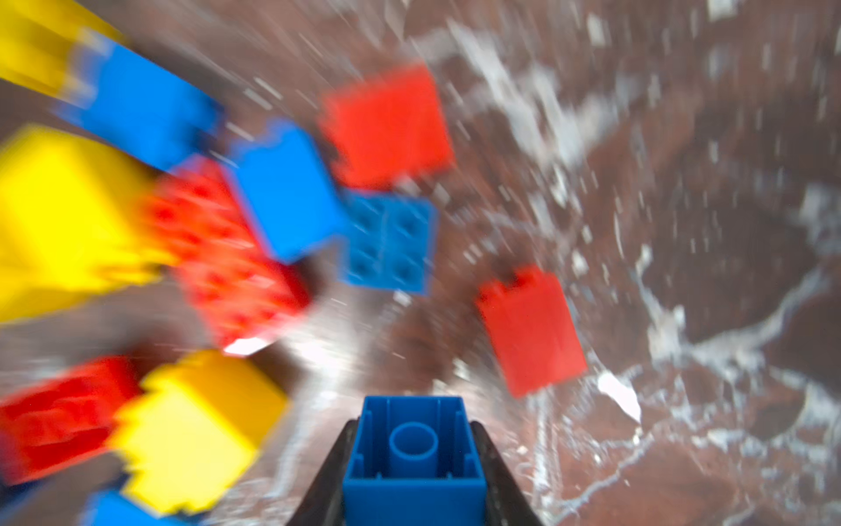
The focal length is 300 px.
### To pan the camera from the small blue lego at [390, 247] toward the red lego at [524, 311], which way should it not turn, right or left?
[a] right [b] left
b

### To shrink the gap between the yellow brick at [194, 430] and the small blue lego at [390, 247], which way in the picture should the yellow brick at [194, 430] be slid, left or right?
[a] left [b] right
b

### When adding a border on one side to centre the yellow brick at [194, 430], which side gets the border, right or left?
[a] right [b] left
b

